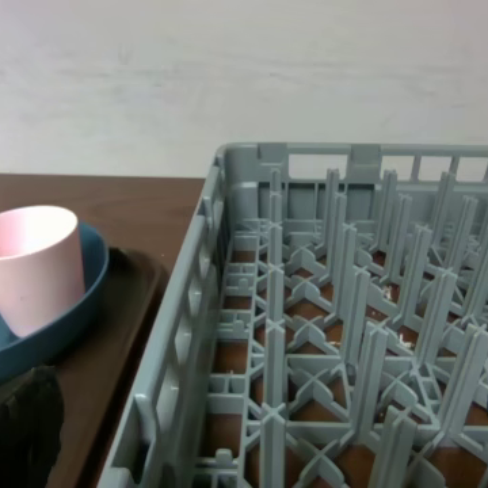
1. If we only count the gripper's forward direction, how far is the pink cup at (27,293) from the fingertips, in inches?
around 7.2 inches
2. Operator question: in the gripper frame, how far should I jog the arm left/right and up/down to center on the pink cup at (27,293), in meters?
0.163 meters left, then 0.084 meters down
